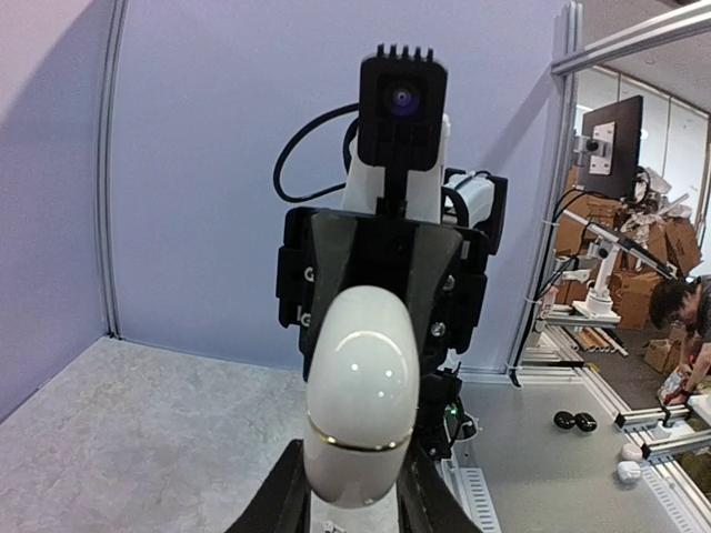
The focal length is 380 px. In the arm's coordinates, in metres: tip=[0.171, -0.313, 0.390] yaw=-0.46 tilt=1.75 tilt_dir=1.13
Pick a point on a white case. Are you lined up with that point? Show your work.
White case: pixel (361, 389)
Going straight down, the gripper lands at: (353, 456)
Gap right in the picture ≈ -0.003 m
Gap up in the picture ≈ -0.019 m, after correcting for the viewing angle (in raw pixels, the point is above the landing spot)
Picture right, in the arm's axes = (cos(yaw), sin(yaw)) = (cos(-0.46), sin(-0.46)) = (0.896, -0.444)
Picture up, in the arm's axes = (-sin(yaw), cos(yaw)) = (0.444, 0.896)
Move = gap right × picture right + gap up × picture up = -0.003 × (0.896, -0.444) + (-0.019) × (0.444, 0.896) = (-0.011, -0.016) m
Target = tip + move = (0.171, -0.313) + (-0.011, -0.016) = (0.160, -0.329) m
Distance to move = √((-0.011)² + (-0.016)²) = 0.019 m
Lined up (within 0.02 m)? 0.019 < 0.02, so yes
